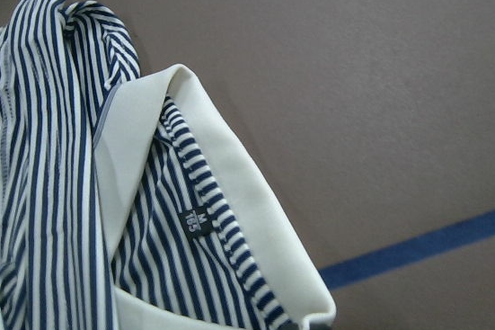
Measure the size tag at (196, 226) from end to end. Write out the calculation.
True size ≈ 1.3 cm
Edge pixels: (191, 209), (200, 236)
Apparent size = sqrt((200 - 191)^2 + (236 - 209)^2) = 28 px
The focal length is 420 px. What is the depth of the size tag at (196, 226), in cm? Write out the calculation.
Distance = focal length * true size / apparent size = 420 * 1.3 / 28 = 19.5 cm
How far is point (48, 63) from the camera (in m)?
0.262
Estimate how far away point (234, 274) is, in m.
0.180
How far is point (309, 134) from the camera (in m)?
0.214
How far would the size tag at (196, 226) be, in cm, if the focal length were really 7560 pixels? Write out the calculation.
Distance = focal length * true size / apparent size = 7560 * 1.3 / 28 = 351.0 cm
